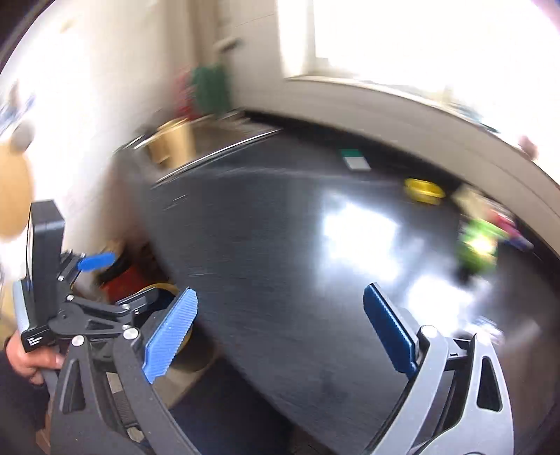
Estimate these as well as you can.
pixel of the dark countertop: (273,245)
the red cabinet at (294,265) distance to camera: Red cabinet not visible.
